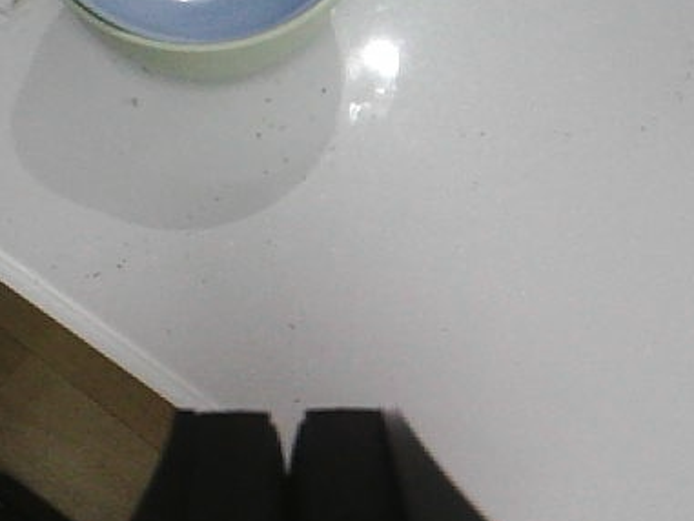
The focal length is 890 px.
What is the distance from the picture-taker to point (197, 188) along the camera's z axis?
1.202 feet

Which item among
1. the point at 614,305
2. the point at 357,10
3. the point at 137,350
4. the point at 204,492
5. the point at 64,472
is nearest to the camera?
the point at 204,492

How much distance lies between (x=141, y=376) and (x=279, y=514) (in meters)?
0.258

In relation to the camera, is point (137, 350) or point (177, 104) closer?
point (137, 350)

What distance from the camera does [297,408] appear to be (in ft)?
1.117

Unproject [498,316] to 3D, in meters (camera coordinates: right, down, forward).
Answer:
(0.059, 0.022, 0.360)

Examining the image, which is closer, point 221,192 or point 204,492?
point 204,492

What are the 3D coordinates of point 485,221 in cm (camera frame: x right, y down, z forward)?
(5.6, -1.6, 37.2)

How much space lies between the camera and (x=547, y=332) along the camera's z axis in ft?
1.178

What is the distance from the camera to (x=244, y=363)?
1.129 feet

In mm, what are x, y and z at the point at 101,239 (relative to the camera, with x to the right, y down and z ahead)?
(-99, -8, 356)

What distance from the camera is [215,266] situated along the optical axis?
14.02 inches

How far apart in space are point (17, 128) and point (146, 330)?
0.106 m

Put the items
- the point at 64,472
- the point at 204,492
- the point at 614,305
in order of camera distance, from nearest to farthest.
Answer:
the point at 204,492 → the point at 614,305 → the point at 64,472

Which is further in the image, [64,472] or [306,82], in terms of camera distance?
[64,472]

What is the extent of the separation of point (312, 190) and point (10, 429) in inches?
33.13

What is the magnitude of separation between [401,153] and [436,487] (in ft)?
0.959

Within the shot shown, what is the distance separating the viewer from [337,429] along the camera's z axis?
10.9 cm

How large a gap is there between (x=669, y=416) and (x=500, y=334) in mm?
68

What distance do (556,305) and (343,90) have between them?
126 millimetres

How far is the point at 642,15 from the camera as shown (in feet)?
1.354

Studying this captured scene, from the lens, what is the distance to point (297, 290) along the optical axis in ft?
1.167

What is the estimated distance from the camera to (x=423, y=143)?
1.253 feet
